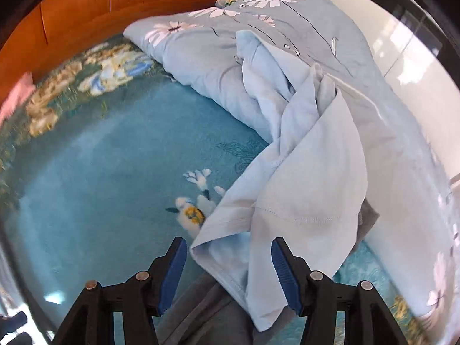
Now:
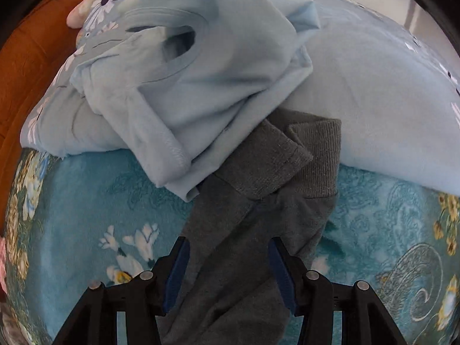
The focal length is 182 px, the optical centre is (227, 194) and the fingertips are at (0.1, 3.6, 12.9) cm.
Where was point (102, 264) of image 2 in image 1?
[177, 191]
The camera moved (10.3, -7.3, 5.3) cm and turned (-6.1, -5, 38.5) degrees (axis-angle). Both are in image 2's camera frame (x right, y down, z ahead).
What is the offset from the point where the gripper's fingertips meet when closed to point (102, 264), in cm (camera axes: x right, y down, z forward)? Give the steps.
In image 1: (177, 191)
Lens distortion: too large to triangulate
Depth by eye ~ 16.1 cm
Right of the camera ~ -14.4 cm
Down from the camera ~ 8.0 cm
Offset = (right, down, depth) - fingertips = (-14.4, 8.0, 16.1) - (0.1, 3.6, 12.9) = (-14.5, 4.4, 3.2) cm
Between the fingers? no
